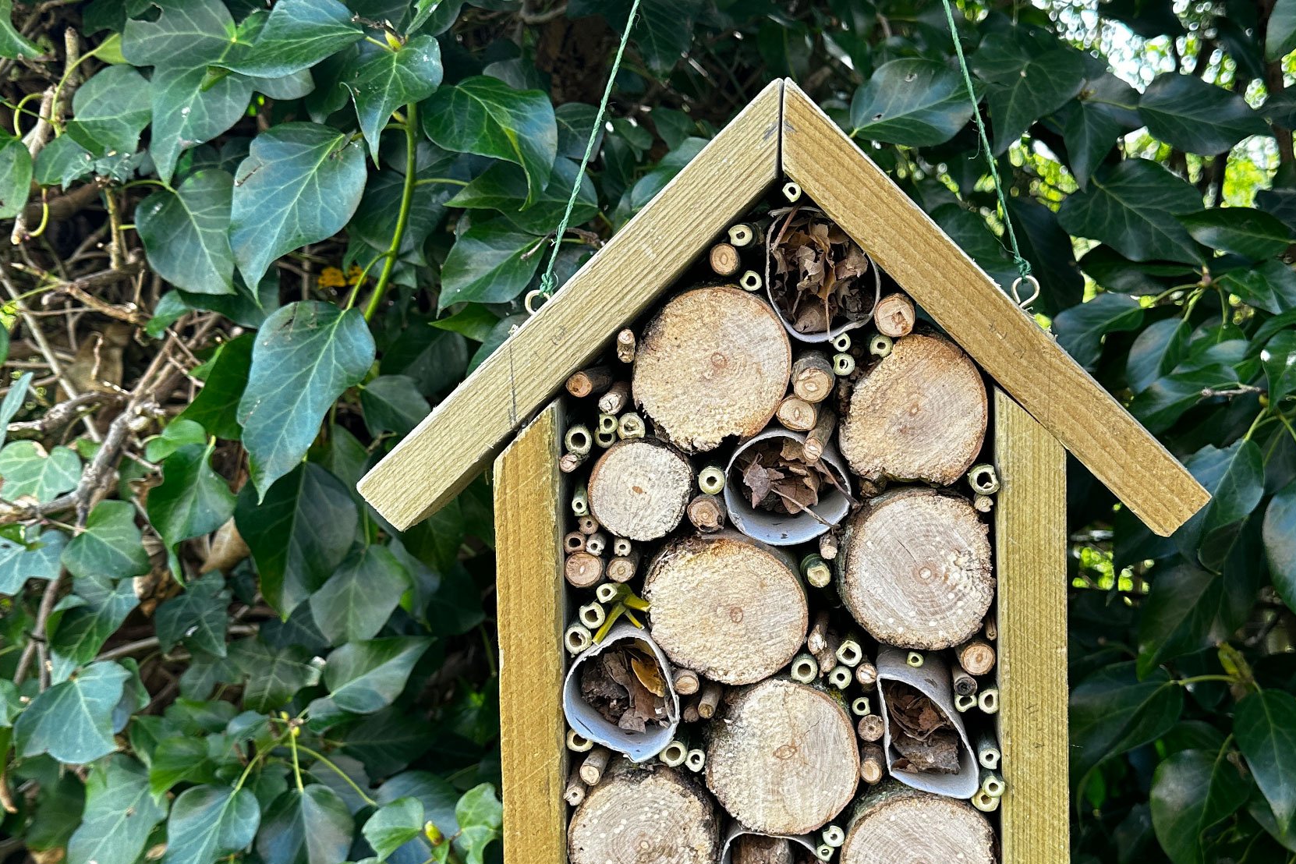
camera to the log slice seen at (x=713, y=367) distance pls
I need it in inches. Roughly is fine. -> 18 inches
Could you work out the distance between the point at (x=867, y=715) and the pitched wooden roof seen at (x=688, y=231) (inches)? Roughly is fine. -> 7 inches
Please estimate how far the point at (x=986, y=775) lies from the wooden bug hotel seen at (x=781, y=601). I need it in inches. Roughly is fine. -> 4 inches
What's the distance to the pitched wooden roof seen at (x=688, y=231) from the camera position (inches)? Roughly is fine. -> 18 inches
